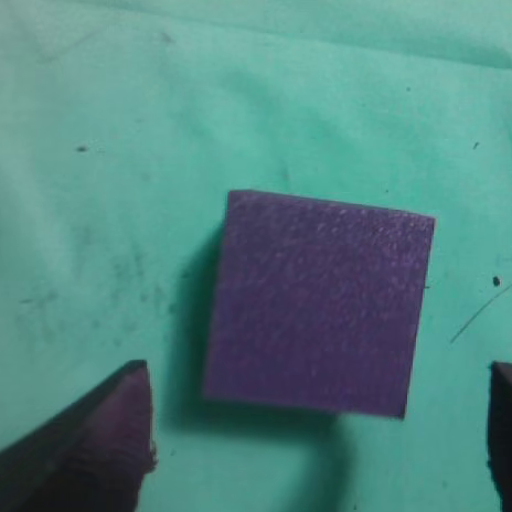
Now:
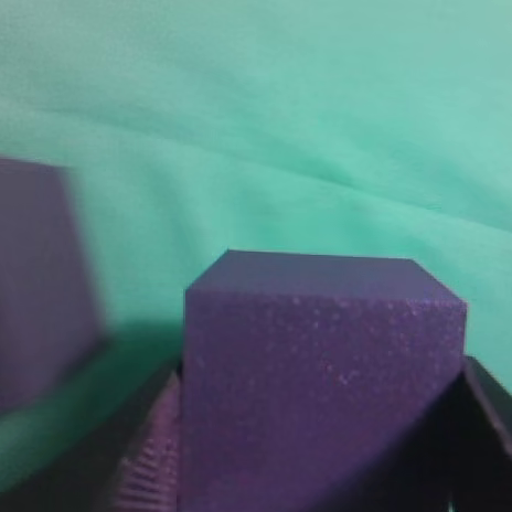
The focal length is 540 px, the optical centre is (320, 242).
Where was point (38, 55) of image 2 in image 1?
out of view
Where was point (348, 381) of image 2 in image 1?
moved
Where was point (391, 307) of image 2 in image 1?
moved
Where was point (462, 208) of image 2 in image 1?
[287, 27]
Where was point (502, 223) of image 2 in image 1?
[340, 40]
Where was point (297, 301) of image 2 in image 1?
moved
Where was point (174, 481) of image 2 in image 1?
on the gripper
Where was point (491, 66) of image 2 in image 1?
out of view
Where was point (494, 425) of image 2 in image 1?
on the gripper
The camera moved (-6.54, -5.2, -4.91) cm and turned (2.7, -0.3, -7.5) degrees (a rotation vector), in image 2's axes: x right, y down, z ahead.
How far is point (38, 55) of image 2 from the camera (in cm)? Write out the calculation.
In image 1: out of view, so can't triangulate
Depth ~ 23.9 cm
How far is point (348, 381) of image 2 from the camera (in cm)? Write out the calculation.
In image 1: it moved, so can't triangulate
Depth ~ 10.8 cm
